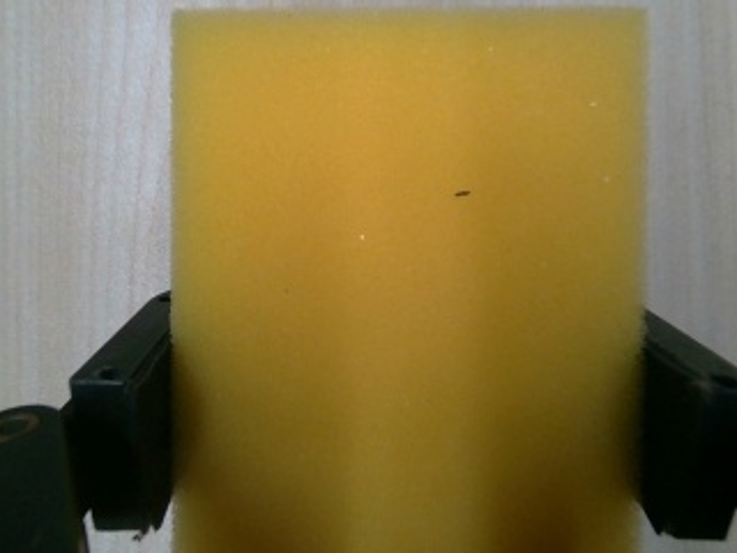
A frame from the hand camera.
If I'm looking through this camera, how far away is the yellow sponge seen at [411, 277]?
62 mm.
Farther one, the spot at [109, 404] or the spot at [21, 305]?
The spot at [21, 305].
depth from camera for the spot at [323, 369]
63 mm.
The spot at [323, 365] is how far from the camera?
63 mm.
how far is it the yellow sponge seen at [411, 277] to the spot at [247, 141]
26 mm.
Give me the direct distance from the spot at [323, 365] to the spot at [427, 445].
17 mm.
